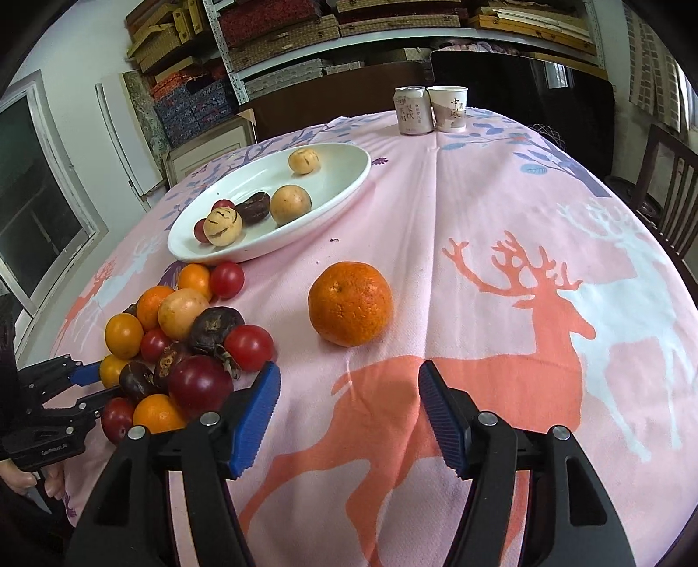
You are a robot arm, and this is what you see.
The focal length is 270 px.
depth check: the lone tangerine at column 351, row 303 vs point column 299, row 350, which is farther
point column 299, row 350

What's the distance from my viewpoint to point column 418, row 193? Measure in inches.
10 inches

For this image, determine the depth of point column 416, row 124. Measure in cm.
41 centimeters

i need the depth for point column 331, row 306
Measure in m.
0.13 meters

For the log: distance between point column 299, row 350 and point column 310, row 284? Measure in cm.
6 centimeters

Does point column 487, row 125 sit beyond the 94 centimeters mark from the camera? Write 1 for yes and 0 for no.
0

